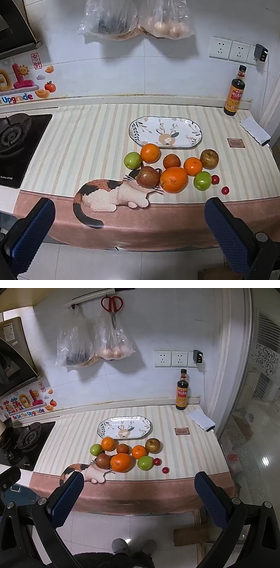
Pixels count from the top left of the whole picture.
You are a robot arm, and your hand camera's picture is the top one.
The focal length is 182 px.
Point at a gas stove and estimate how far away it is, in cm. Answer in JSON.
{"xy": [6, 145], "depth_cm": 66.3}
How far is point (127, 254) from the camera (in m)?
1.051
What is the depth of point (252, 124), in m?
0.683
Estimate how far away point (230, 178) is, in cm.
54.0
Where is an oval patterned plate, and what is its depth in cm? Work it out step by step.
Position in the image: (166, 132)
Edge pixels: (128, 130), (202, 134)
Span in the image = √((202 - 128)² + (134 - 130)²) = 74 px
True span ≈ 28.3 cm
Distance = focal length · true span / span in the image = 182 · 28.3 / 74 = 69.6 cm
